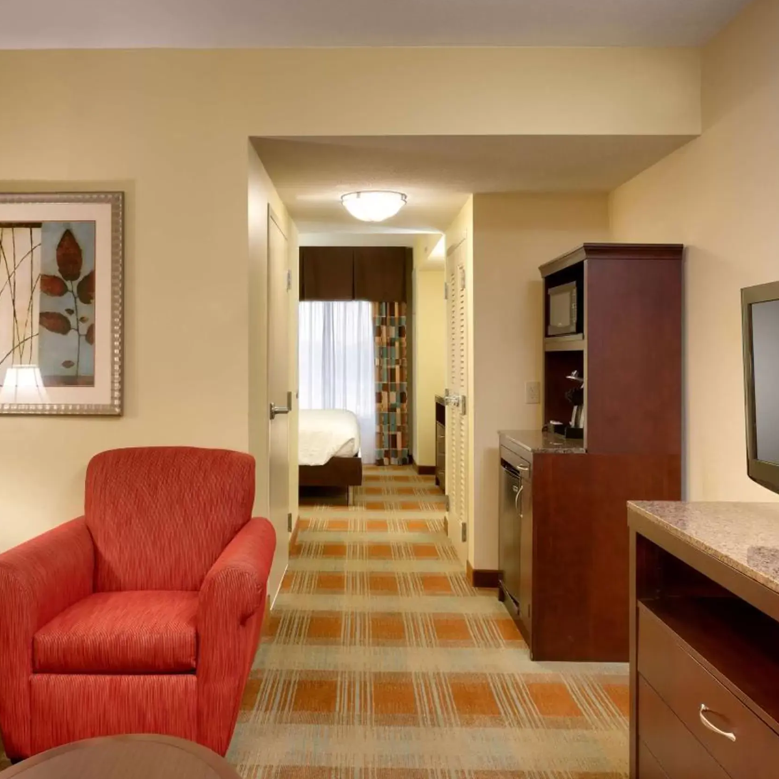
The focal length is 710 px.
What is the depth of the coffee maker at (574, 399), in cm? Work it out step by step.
Edges: (575, 370), (575, 438)
Real size ≈ 35.4 cm
Apparent size = 438 − 370 = 68 px
Distance from the camera = focal length × real size / apparent size = 710 × 35.4 / 68 = 369.6 cm
